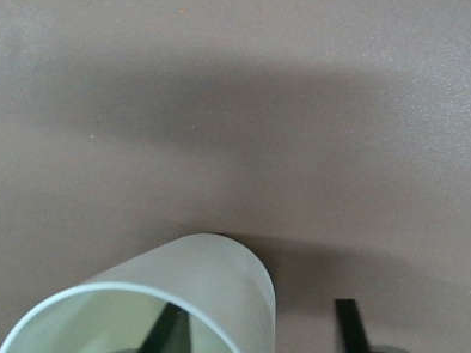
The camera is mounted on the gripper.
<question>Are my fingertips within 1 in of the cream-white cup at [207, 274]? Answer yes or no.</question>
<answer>No</answer>
